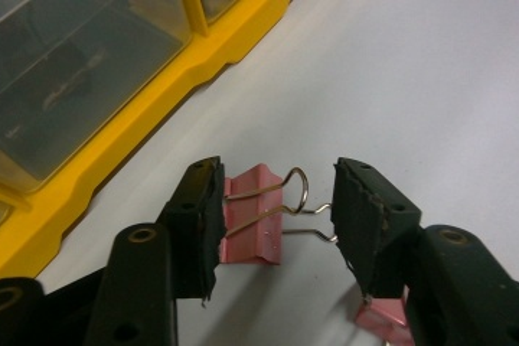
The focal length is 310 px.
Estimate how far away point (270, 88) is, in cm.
18.0
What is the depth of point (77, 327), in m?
0.061
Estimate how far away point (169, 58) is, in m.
0.160
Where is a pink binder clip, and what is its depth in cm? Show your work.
Position in the image: (254, 206)
Opposite edges: (261, 262), (268, 167)
Span in pixels = sqrt((268 - 261)^2 + (262 - 167)^2) = 95 px
Physical span: about 3.9 cm
Depth = focal length * physical span / span in pixels = 310 * 3.9 / 95 = 12.7 cm
